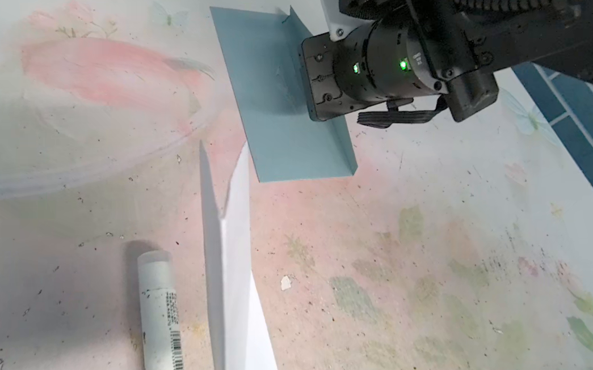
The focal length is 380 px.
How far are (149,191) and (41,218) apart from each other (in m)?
0.08

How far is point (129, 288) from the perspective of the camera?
0.860ft

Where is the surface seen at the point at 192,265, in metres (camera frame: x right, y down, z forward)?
(-0.085, 0.060, 0.294)

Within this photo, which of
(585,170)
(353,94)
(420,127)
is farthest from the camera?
(585,170)

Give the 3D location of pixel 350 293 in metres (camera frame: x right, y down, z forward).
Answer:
(0.043, 0.090, 0.356)

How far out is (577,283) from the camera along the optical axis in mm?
525

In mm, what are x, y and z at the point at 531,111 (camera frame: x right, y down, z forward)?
(354, -109, 680)

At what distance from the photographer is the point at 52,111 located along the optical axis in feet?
0.94

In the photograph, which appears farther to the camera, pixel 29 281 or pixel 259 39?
pixel 259 39

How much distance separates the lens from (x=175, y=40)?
387mm

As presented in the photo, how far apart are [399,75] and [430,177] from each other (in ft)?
0.81

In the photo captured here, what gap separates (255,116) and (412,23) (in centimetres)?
19.0

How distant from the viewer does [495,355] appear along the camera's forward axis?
1.344 feet

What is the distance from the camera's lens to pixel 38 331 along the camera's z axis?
0.730 ft

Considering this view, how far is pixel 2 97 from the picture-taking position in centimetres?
27.1

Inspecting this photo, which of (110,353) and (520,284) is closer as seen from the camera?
(110,353)

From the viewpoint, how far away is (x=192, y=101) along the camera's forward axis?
0.36 m

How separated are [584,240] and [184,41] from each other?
0.56 meters

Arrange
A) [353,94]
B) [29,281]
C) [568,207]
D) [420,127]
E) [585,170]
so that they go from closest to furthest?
[29,281], [353,94], [420,127], [568,207], [585,170]

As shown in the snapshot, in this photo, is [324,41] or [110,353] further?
[324,41]

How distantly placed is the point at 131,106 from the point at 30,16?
0.13 meters

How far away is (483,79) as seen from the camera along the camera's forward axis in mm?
240

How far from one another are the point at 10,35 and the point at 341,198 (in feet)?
1.13
